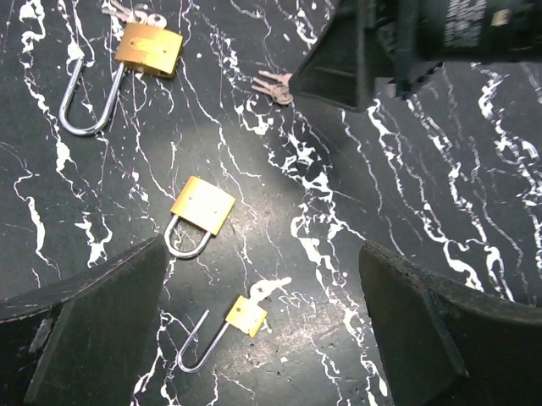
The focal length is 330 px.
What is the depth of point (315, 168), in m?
0.346
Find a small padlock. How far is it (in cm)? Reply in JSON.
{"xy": [149, 48], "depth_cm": 32.5}
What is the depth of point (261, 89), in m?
0.353
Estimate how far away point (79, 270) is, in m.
0.286
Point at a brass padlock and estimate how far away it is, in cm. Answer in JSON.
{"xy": [201, 205], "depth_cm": 30.0}
